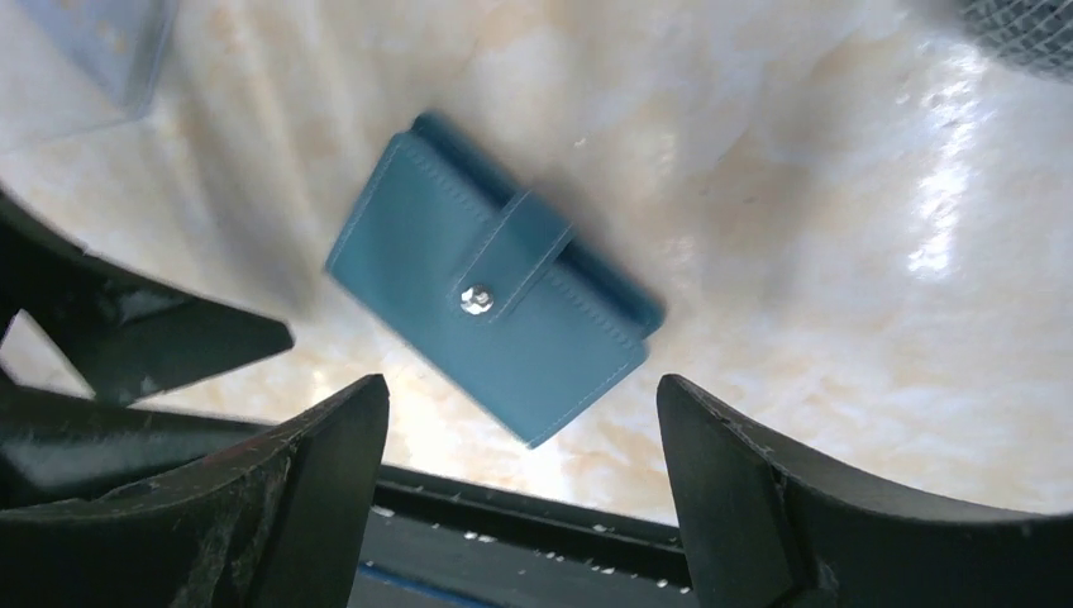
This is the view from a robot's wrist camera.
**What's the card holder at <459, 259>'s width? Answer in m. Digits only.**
0.103

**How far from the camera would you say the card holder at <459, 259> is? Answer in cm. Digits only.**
17.8

